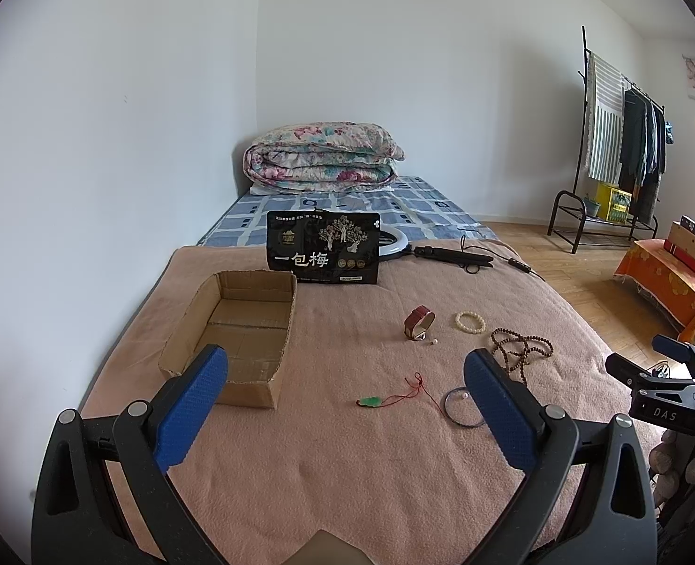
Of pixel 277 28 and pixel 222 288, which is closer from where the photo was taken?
pixel 222 288

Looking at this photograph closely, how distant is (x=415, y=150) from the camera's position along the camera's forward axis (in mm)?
1693

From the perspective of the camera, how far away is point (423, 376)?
1.327ft

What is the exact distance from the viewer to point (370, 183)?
1312 millimetres

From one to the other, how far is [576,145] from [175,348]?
9.231 feet

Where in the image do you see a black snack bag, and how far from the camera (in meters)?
(323, 248), 0.595 meters

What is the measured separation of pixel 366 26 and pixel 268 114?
832 millimetres

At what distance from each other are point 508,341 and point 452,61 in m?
1.816

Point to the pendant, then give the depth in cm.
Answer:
[371, 401], 36.5 cm

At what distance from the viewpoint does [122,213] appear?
444 mm

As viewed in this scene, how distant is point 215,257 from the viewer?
693 mm

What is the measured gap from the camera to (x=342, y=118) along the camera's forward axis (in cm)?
154.9

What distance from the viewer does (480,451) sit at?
0.291 m

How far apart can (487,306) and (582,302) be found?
1035 mm

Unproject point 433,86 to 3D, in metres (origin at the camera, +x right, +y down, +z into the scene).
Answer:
(0.553, -1.229, 1.463)

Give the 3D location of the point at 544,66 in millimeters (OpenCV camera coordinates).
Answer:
(1517, -1595, 1329)

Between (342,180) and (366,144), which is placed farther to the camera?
(342,180)

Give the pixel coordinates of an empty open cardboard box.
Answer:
(241, 327)

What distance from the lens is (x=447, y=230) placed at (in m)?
0.924

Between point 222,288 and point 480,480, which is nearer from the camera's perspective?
point 480,480
